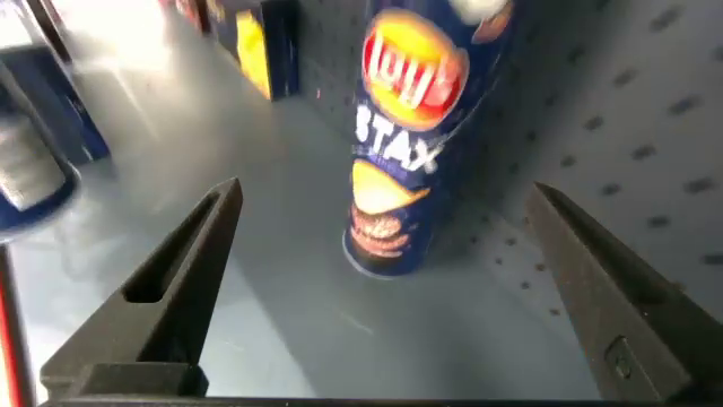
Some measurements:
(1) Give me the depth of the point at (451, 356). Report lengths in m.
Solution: ~0.251 meters
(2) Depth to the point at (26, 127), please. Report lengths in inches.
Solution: ~6.3 inches
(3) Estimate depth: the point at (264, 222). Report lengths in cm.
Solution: ~30.4 centimeters
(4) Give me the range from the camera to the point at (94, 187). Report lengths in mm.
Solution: ~310 millimeters
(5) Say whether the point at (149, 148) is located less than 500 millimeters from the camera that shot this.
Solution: yes
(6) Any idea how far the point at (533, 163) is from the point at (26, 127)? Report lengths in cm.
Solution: ~24.9 centimeters
